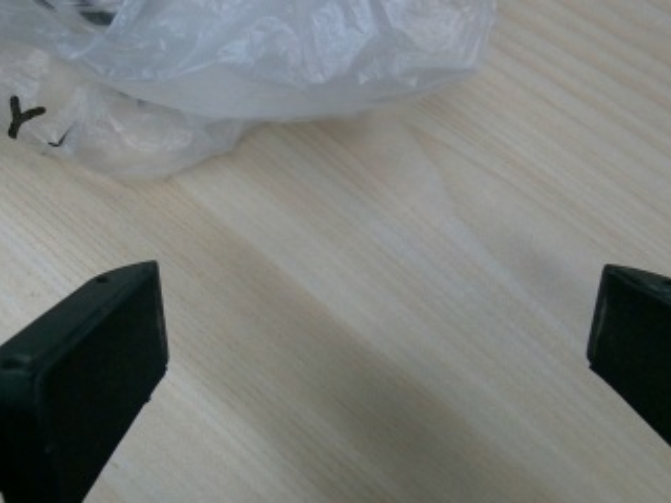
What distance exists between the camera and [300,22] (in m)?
0.131

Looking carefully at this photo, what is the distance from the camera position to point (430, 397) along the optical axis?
0.468 feet

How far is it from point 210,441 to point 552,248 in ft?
0.421

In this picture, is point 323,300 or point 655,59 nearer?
point 323,300

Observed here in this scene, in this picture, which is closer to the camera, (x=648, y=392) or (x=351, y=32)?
(x=648, y=392)

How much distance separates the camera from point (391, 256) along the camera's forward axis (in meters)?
0.154

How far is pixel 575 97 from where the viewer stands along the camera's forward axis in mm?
172

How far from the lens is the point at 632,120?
0.170 m

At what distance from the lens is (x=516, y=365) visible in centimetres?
14.6

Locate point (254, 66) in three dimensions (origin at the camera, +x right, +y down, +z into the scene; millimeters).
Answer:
(-23, -53, 131)

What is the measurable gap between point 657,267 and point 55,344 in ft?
0.578

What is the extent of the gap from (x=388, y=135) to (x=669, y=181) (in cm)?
10.4

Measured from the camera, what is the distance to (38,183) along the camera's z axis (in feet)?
0.519

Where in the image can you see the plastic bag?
(240, 63)

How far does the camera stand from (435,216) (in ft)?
0.520

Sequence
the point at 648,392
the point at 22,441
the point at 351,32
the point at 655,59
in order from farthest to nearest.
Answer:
1. the point at 655,59
2. the point at 351,32
3. the point at 648,392
4. the point at 22,441

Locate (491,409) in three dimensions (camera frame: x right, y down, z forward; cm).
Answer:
(4.9, 5.0, 14.2)

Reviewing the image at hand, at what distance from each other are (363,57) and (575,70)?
0.318 feet
